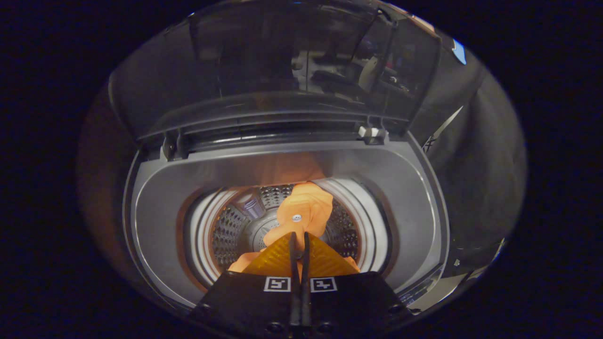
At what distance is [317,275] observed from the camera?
2.94 inches

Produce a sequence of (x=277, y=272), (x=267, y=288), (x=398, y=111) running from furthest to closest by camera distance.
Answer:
1. (x=398, y=111)
2. (x=277, y=272)
3. (x=267, y=288)

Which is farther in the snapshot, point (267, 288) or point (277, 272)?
point (277, 272)

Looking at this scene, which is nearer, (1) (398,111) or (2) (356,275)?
(2) (356,275)

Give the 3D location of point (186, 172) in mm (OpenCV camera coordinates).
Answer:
(-130, -5, 134)

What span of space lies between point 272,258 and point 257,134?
0.447 feet

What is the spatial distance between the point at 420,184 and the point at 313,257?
156mm

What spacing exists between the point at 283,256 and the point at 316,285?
0.045m

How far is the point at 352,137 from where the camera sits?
171 mm

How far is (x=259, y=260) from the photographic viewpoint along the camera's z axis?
0.300 feet

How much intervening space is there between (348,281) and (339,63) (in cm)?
18.3

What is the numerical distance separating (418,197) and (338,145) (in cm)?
12.5

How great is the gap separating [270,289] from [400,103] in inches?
9.14

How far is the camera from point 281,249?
111mm

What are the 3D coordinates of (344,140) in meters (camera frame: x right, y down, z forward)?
(0.045, -0.047, 0.167)

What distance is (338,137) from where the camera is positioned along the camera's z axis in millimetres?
168

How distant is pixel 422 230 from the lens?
13.4 centimetres

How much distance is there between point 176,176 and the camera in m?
0.132

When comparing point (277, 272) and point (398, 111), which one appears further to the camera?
point (398, 111)

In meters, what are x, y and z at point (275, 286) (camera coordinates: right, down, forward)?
(-0.015, 0.065, 0.057)

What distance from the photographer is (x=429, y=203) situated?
135 millimetres

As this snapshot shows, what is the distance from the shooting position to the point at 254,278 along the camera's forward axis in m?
0.062

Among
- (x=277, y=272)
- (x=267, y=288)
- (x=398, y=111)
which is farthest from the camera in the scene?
(x=398, y=111)
